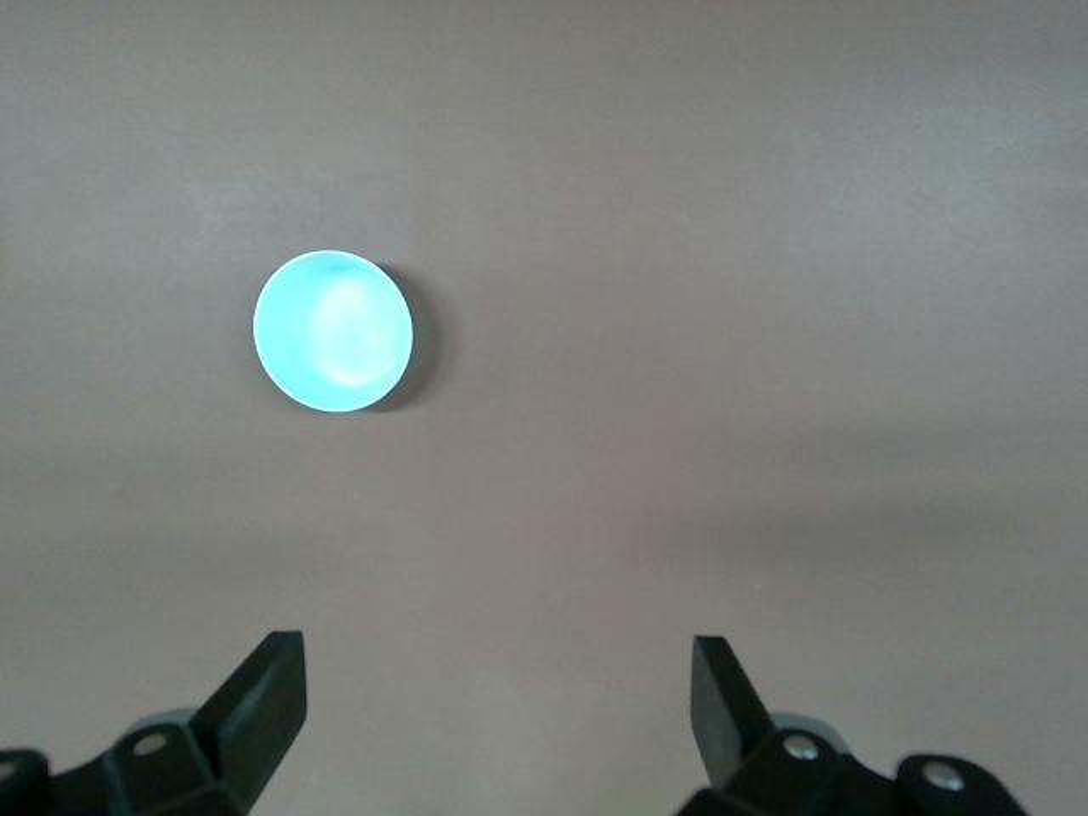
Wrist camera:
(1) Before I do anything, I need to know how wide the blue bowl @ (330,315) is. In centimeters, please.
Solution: Maybe 11.6 centimeters.
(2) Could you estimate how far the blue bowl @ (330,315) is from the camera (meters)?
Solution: It's about 0.523 meters away.
